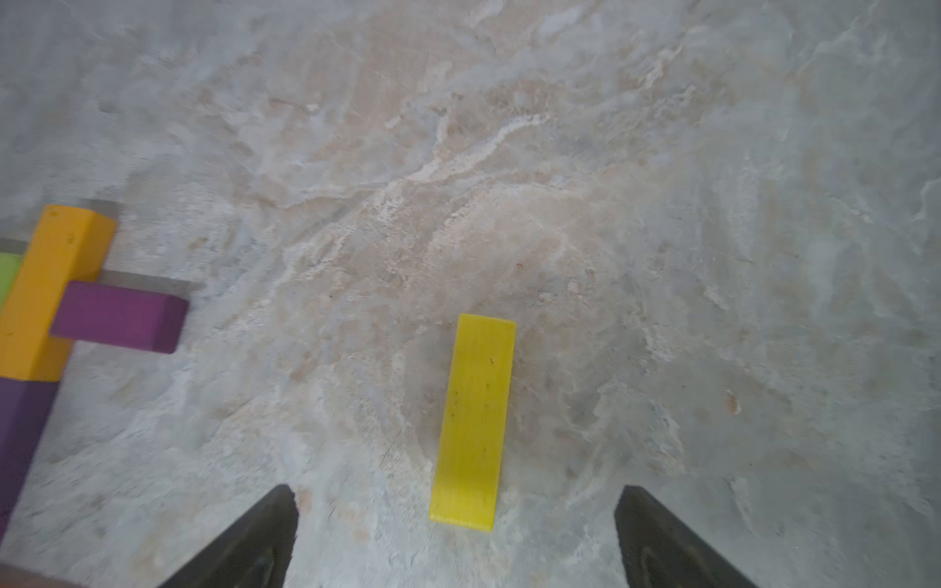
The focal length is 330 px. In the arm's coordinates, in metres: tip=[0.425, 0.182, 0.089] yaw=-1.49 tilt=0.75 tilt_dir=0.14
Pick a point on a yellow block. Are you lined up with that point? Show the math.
Yellow block: at (474, 422)
Spot straight below the gripper: (464, 469)
Offset right in the image: about 0.005 m
Offset up in the image: about 0.019 m
Image right, in the arm's axes = (cos(yaw), sin(yaw)) = (cos(-1.49), sin(-1.49)) = (0.081, -0.997)
Image up, in the arm's axes = (-sin(yaw), cos(yaw)) = (0.997, 0.081)
Move = offset right * image right + offset up * image up = 0.005 * (0.081, -0.997) + 0.019 * (0.997, 0.081) = (0.019, -0.003) m
Target = tip + move = (0.425, 0.182) + (0.019, -0.003) = (0.444, 0.179) m
Distance to move = sqrt(0.019^2 + (-0.003)^2) = 0.019 m
Lined up (within 0.02 m)? 0.019 < 0.02, so yes
